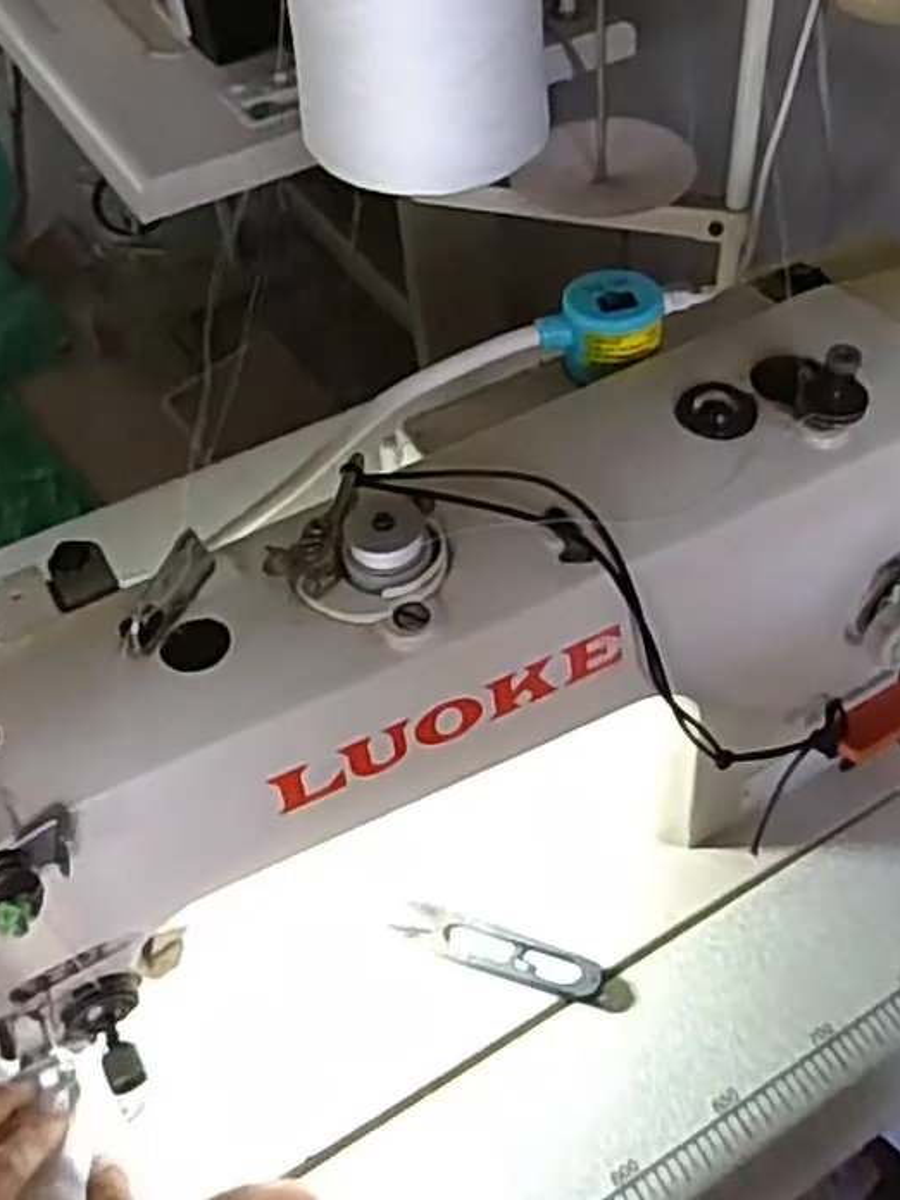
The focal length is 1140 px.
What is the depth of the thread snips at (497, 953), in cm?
51.0
